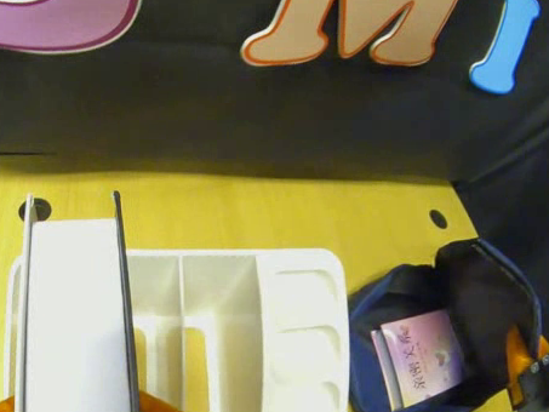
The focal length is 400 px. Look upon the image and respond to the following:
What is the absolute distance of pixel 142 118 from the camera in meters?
0.476

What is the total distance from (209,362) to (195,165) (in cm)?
37.8

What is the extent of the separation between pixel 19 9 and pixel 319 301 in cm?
45.5

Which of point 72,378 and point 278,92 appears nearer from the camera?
point 72,378

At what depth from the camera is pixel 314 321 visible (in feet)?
1.321

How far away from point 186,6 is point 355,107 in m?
0.288

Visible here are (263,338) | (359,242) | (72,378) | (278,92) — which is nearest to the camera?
(72,378)

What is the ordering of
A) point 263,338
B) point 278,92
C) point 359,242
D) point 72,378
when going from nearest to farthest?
point 72,378
point 263,338
point 278,92
point 359,242

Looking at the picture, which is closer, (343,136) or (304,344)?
(304,344)

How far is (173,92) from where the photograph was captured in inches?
17.52

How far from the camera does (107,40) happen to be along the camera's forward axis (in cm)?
34.2

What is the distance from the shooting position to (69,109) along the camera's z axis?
425mm

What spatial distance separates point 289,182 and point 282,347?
17.28 inches

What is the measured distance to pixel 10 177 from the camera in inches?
20.76

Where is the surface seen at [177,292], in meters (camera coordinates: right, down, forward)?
(-0.108, 0.113, 0.425)

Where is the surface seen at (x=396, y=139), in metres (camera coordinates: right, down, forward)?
(0.224, -0.125, 0.648)

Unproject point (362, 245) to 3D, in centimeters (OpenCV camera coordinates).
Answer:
(18.2, 8.1, 76.3)

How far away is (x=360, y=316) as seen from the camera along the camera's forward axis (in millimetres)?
599

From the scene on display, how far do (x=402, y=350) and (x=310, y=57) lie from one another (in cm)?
47.6

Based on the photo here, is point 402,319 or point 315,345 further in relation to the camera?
point 402,319

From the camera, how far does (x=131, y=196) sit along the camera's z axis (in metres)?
0.608

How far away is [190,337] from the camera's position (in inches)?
19.31

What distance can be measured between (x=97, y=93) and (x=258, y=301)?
0.325m
